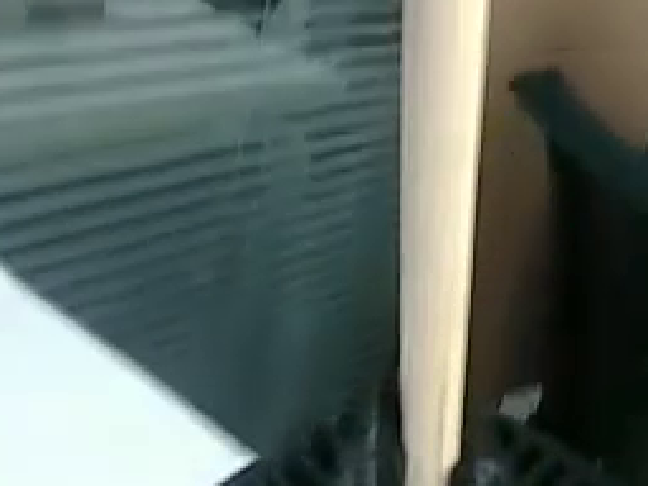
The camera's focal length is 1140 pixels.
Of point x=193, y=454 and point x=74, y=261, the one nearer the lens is point x=193, y=454.
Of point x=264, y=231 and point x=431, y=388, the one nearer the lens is point x=431, y=388.
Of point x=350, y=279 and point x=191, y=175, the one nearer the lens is point x=191, y=175.
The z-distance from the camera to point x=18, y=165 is 31 inches.
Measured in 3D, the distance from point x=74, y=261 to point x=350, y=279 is 13 inches.
